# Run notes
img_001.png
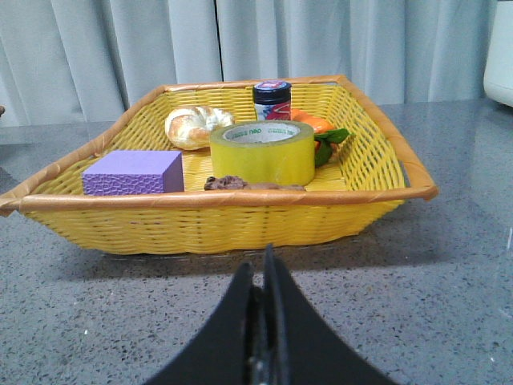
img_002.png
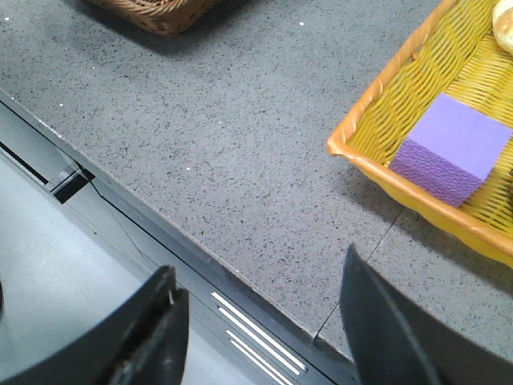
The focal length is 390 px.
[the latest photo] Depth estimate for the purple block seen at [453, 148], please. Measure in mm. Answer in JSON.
{"answer_mm": 285}
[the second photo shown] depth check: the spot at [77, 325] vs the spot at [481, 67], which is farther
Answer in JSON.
{"answer": "spot at [77, 325]"}
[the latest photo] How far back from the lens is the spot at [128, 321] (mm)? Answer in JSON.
{"answer_mm": 82}
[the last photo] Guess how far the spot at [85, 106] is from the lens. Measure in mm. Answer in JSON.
{"answer_mm": 416}
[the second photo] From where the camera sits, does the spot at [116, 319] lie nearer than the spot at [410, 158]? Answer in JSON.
{"answer": true}
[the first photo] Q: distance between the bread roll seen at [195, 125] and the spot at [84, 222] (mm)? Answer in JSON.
{"answer_mm": 256}
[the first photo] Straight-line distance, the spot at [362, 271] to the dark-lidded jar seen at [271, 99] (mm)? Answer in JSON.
{"answer_mm": 264}
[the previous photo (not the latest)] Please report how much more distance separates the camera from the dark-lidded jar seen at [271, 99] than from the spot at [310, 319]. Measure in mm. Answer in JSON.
{"answer_mm": 399}
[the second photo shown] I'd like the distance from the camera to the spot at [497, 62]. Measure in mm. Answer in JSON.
{"answer_mm": 420}
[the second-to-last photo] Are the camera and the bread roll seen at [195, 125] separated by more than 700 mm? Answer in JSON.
{"answer": false}
